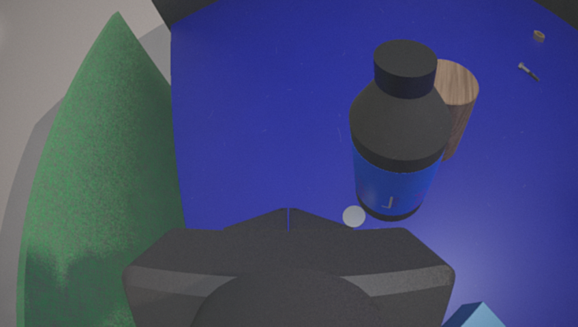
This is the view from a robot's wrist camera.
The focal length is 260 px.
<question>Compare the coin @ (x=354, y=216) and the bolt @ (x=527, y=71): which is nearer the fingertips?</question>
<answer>coin</answer>
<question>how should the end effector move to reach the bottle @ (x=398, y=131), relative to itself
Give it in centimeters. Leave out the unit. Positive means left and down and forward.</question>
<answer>(-5.2, -5.2, -3.9)</answer>
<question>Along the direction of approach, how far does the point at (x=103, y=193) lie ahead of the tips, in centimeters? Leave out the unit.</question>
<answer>10.8</answer>
